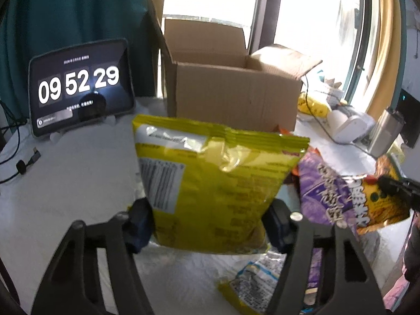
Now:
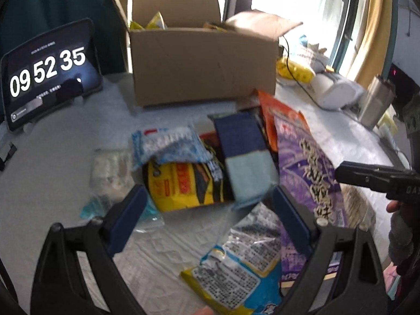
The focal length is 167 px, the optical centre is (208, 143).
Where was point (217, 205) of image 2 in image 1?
hidden
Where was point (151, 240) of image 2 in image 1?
[192, 258]
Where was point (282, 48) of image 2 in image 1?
[302, 83]
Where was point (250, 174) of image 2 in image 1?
hidden
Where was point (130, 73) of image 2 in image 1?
[159, 98]
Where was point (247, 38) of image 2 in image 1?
[276, 78]
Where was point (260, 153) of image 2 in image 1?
[285, 185]
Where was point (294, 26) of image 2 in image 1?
[315, 65]
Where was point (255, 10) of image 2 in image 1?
[279, 45]
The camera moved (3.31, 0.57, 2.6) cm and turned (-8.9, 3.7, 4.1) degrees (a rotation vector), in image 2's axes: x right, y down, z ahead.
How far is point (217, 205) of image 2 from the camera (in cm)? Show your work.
In image 1: hidden, so can't triangulate
Depth ≈ 16.1 cm
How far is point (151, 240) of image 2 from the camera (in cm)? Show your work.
In image 1: (192, 258)
Lens distortion: too large to triangulate
Depth ≈ 12.5 cm
